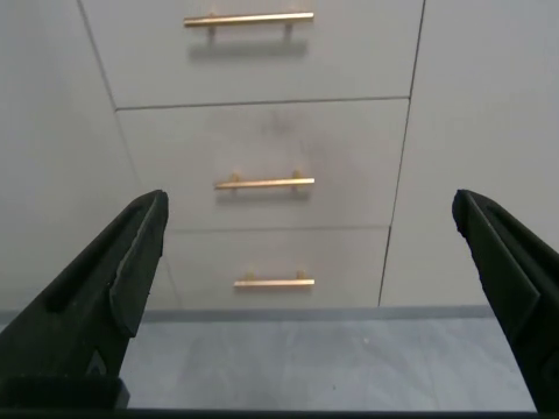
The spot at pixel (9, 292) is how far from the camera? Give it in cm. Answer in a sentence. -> The distance from the camera to the spot at pixel (9, 292) is 88 centimeters.
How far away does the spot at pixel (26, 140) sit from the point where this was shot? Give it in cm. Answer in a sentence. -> Relative to the camera, the spot at pixel (26, 140) sits at a depth of 58 centimeters.
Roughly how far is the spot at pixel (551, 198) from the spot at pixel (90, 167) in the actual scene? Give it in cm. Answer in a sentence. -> Taking depth into account, the spot at pixel (551, 198) and the spot at pixel (90, 167) are 77 centimeters apart.
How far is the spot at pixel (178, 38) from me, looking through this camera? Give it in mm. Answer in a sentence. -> The estimated depth of the spot at pixel (178, 38) from the camera is 473 millimeters.
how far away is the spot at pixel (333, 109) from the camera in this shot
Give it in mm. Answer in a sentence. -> In this image, the depth of the spot at pixel (333, 109) is roughly 531 millimeters.
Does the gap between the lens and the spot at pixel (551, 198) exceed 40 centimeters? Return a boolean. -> True
